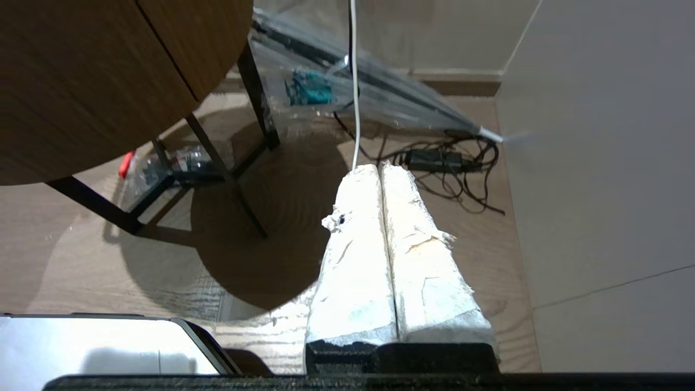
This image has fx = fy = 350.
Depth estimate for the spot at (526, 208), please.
707 mm
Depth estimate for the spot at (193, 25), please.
292 mm
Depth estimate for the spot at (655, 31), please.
394 mm
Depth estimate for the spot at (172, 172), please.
763 mm
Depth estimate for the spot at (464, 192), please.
764 mm
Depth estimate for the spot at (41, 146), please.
270 mm
